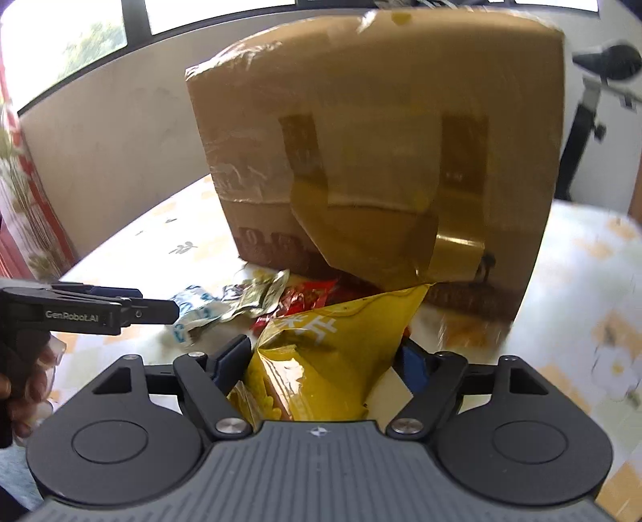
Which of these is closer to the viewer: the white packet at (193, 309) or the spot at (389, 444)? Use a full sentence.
Of the two, the white packet at (193, 309) and the spot at (389, 444), the one nearest the camera is the spot at (389, 444).
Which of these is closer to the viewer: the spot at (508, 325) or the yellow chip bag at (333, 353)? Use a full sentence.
Of the two, the spot at (508, 325) and the yellow chip bag at (333, 353), the one nearest the camera is the yellow chip bag at (333, 353).
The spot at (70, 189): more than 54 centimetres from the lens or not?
yes
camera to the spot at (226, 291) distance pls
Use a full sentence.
In this image, the depth of the spot at (226, 291) is roughly 30.2 centimetres.
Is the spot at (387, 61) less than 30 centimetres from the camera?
yes
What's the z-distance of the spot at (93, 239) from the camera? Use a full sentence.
The z-distance from the camera to the spot at (93, 239) is 105.7 centimetres.
